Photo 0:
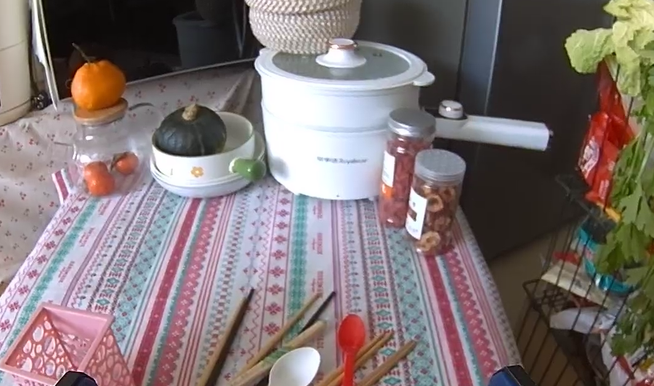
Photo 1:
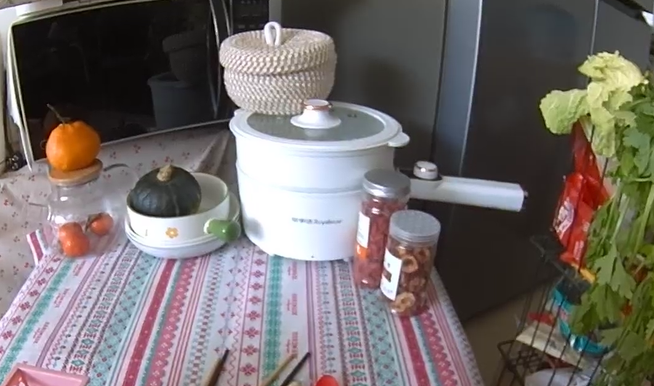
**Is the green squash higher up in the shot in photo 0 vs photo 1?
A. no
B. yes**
B

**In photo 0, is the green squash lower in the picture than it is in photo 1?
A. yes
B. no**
B

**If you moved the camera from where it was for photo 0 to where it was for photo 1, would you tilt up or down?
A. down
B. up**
B

